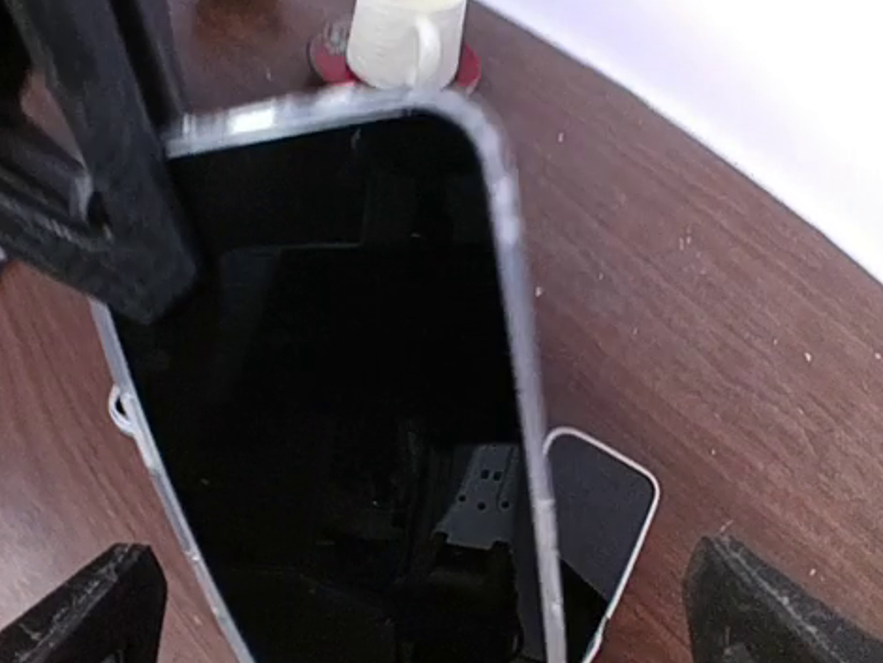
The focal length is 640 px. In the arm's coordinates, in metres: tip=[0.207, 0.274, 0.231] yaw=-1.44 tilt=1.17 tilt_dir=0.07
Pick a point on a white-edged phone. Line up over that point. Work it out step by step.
White-edged phone: pixel (602, 506)
Spot straight below the gripper: (398, 628)
Offset right in the picture: about 0.128 m
Offset up in the picture: about 0.093 m
Picture right, in the arm's axes = (cos(yaw), sin(yaw)) = (cos(-1.44), sin(-1.44)) = (0.130, -0.991)
Picture up, in the arm's axes = (-sin(yaw), cos(yaw)) = (0.991, 0.130)
Move = offset right * picture right + offset up * picture up = 0.128 * (0.130, -0.991) + 0.093 * (0.991, 0.130) = (0.109, -0.115) m
Target = tip + move = (0.207, 0.274) + (0.109, -0.115) = (0.316, 0.159) m
Length of the move = sqrt(0.109^2 + (-0.115)^2) = 0.158 m
Lined up to begin with (within 0.02 m)? 0.158 >= 0.02, so no
